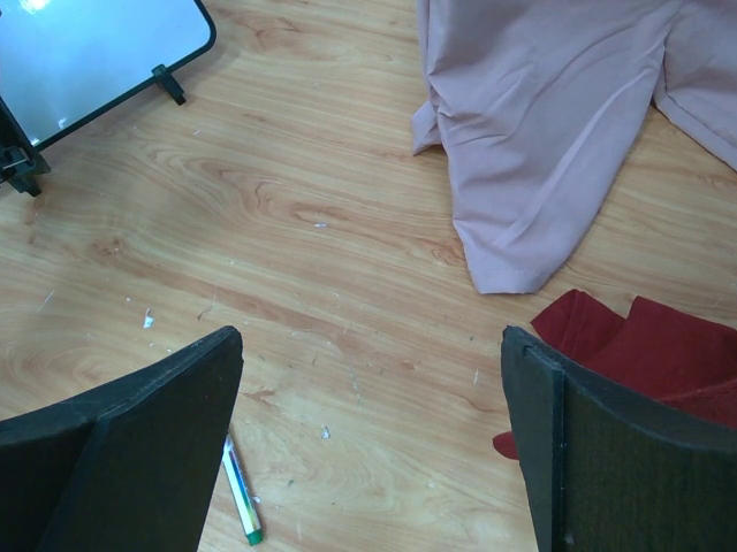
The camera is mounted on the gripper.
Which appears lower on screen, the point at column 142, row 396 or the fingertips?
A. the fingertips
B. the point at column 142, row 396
B
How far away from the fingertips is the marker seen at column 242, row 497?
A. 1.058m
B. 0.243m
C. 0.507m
B
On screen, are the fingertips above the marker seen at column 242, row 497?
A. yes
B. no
A
